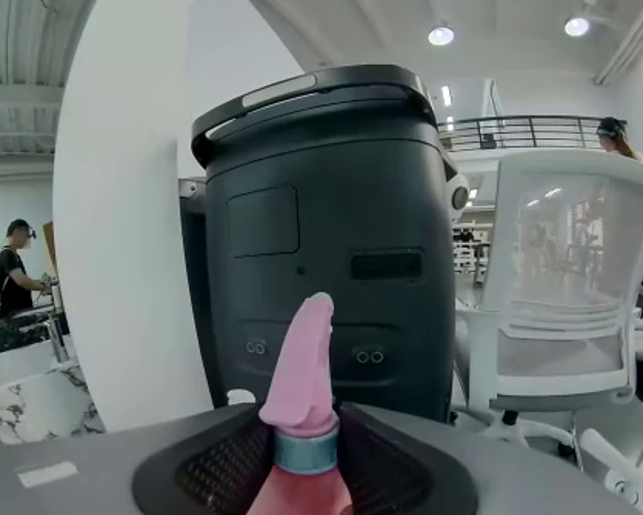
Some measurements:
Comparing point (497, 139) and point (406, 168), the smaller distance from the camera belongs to point (406, 168).
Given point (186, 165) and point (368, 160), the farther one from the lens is point (186, 165).
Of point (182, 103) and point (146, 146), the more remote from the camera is point (182, 103).
